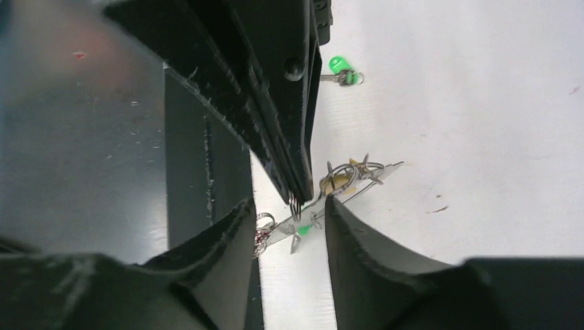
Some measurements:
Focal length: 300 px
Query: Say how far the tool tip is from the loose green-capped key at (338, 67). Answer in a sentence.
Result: Measured at the fingertips, my distance to the loose green-capped key at (338, 67) is 30.3 cm.
